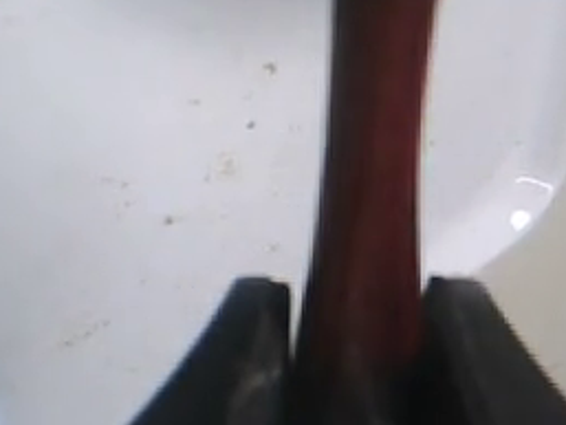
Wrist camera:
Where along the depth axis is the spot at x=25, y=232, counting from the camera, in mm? Approx. 238 mm
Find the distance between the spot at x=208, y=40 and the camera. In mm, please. Approx. 237 mm
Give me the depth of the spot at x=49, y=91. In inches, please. Approx. 8.6 in
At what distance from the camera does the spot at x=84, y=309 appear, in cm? Approx. 26.6 cm
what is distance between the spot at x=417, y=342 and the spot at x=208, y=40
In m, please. Approx. 0.140 m
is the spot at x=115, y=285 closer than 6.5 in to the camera No
